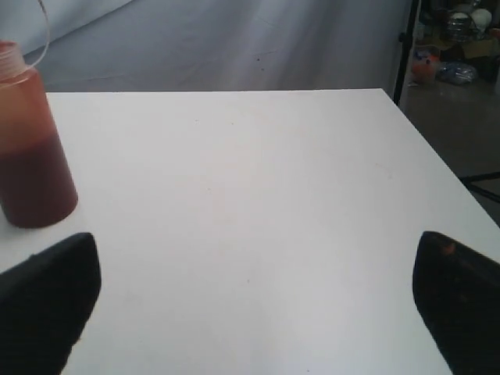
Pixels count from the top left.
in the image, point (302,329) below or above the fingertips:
below
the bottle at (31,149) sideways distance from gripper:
left by 19.6 cm
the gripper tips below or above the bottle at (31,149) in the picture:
below
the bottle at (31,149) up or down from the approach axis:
down
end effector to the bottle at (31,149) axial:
23.8 cm
